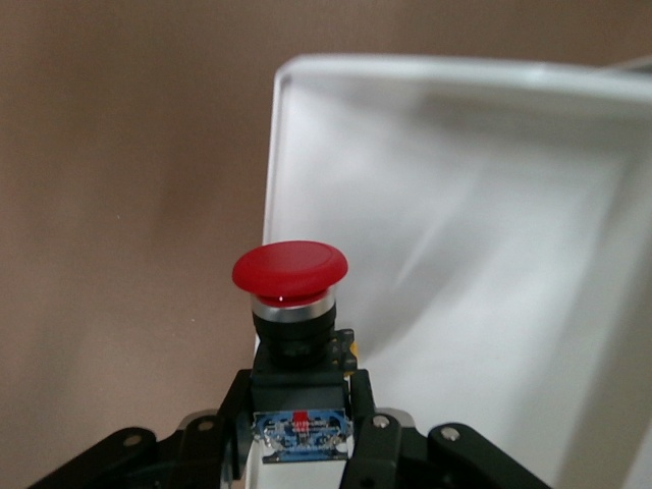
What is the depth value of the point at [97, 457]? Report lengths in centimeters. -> 10.0 cm.
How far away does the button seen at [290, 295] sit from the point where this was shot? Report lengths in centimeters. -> The camera is 12.5 cm from the button seen at [290, 295].
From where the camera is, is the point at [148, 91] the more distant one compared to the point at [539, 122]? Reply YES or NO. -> YES
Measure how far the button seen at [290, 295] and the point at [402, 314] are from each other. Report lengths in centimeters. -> ~17.9 cm
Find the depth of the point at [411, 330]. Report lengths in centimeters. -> The camera is 29.0 cm from the point at [411, 330].
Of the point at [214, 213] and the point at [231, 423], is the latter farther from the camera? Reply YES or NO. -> NO
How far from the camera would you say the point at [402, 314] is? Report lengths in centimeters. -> Roughly 28.8 cm from the viewpoint.
